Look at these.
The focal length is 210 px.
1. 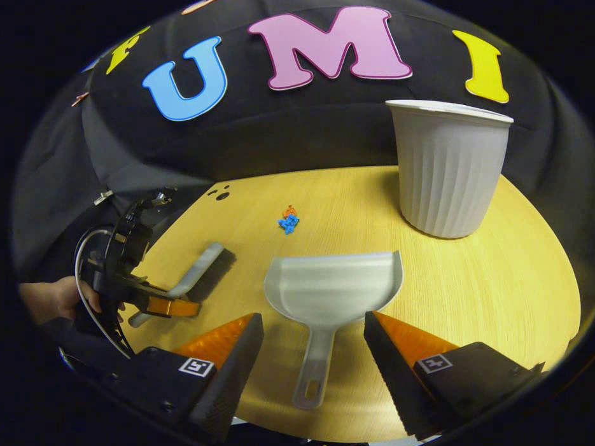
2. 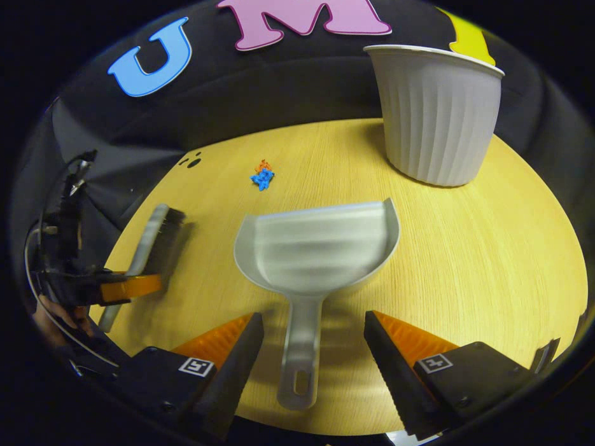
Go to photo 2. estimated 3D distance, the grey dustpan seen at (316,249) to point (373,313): 131 millimetres
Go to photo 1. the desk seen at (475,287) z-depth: 205 millimetres
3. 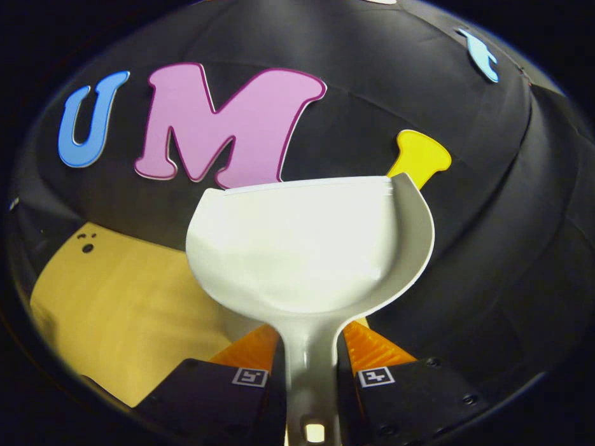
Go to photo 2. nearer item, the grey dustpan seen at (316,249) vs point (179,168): the grey dustpan seen at (316,249)
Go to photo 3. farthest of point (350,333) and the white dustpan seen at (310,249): the white dustpan seen at (310,249)
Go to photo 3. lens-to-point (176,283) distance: 448 millimetres
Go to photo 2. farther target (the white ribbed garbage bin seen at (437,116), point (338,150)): point (338,150)
